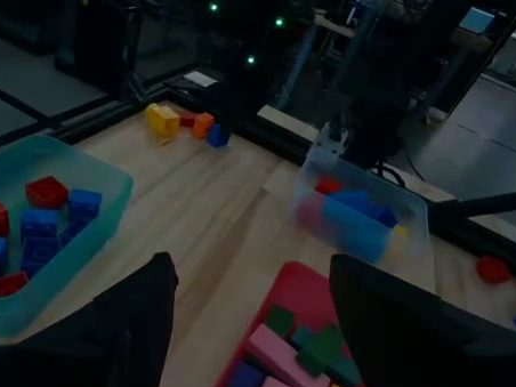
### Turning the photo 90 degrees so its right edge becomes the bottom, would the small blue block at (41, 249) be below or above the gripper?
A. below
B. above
B

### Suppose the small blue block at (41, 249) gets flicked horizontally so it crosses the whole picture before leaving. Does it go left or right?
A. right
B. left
A

